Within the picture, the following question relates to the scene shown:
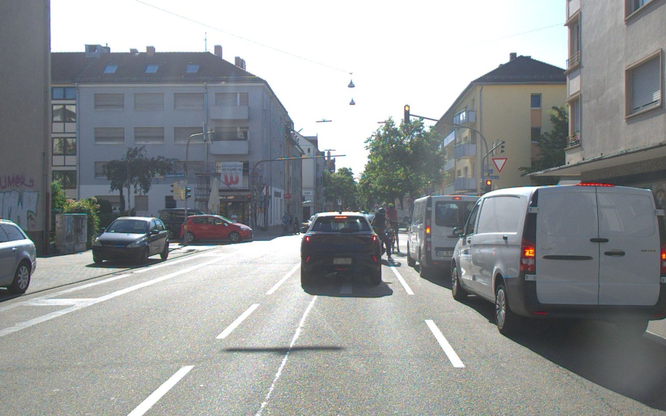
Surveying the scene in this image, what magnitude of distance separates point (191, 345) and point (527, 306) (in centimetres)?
401

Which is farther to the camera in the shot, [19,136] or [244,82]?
[244,82]

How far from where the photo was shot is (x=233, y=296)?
12336mm

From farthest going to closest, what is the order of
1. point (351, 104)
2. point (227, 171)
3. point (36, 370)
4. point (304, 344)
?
point (227, 171) → point (351, 104) → point (304, 344) → point (36, 370)

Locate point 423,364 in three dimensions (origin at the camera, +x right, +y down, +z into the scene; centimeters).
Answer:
(94, 155, 675)

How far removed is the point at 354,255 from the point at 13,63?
14.6 m

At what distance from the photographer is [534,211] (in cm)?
769

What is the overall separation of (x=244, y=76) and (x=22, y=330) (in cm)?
4988

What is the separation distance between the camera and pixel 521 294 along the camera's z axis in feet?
25.8

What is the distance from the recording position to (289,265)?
19117 millimetres

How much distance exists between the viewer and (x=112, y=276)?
17.2 m

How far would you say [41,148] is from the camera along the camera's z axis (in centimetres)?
2337

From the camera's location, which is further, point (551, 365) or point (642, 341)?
point (642, 341)

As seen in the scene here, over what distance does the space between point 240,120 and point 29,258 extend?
1709 inches

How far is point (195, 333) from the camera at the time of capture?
8550 mm

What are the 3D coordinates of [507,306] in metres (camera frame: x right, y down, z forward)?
(2.29, 1.23, 8.46)

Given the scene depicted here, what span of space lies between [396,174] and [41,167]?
4937 centimetres

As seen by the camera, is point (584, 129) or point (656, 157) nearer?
point (656, 157)

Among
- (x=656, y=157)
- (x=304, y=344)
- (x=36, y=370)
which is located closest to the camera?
(x=36, y=370)

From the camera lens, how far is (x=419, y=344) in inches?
306

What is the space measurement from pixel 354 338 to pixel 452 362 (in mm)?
1564

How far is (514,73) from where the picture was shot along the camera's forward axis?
56444mm

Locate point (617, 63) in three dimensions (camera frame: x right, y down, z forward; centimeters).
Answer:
(873, -424, 1985)
